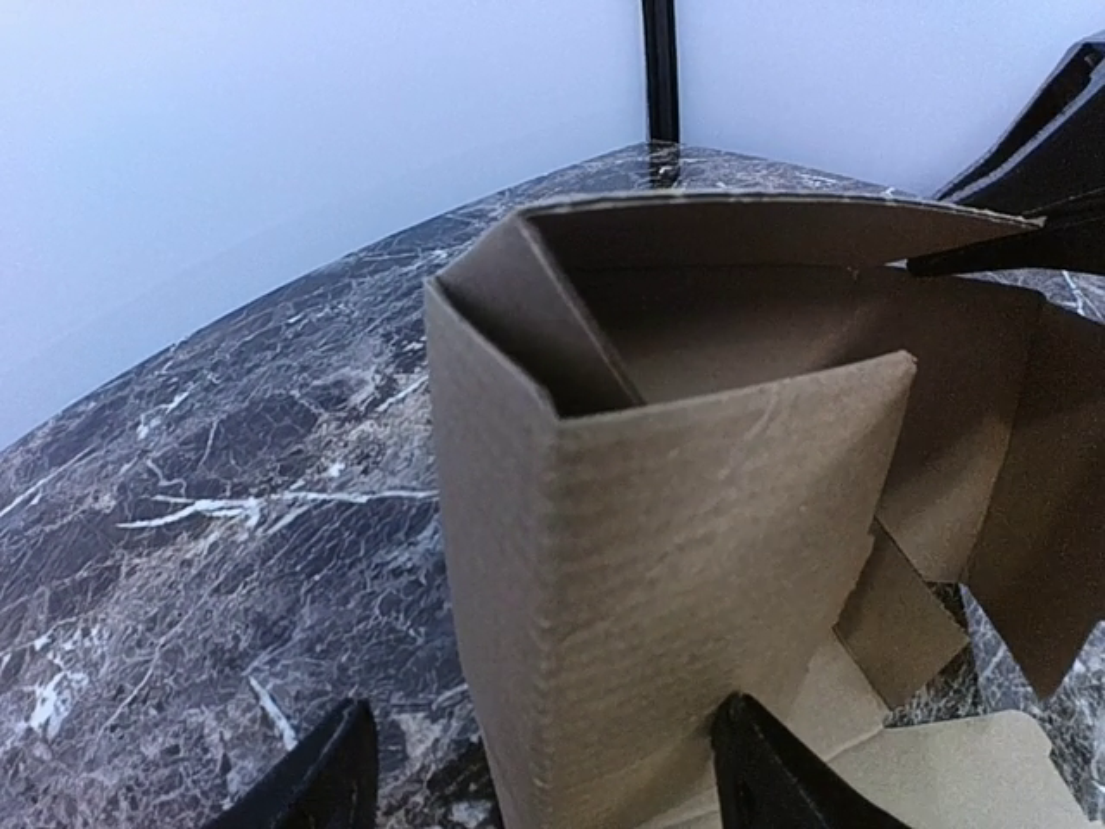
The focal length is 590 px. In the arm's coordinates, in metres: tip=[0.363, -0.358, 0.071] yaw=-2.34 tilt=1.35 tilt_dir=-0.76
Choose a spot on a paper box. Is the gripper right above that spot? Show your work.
Paper box: pixel (722, 432)
Going straight down, the gripper lands at: (552, 731)
Offset right in the picture: about 0.023 m
Offset up in the picture: about 0.006 m
Picture right, in the arm's axes = (cos(yaw), sin(yaw)) = (cos(-2.34), sin(-2.34)) = (-0.696, -0.718)
Picture up, in the arm's axes = (-sin(yaw), cos(yaw)) = (0.718, -0.696)
Move = offset right * picture right + offset up * picture up = 0.023 * (-0.696, -0.718) + 0.006 * (0.718, -0.696) = (-0.012, -0.021) m
Goal = tip + move = (0.363, -0.358) + (-0.012, -0.021) = (0.351, -0.379) m
Length of the move = sqrt((-0.012)^2 + (-0.021)^2) = 0.024 m
Lined up (within 0.02 m)? 0.024 >= 0.02, so no
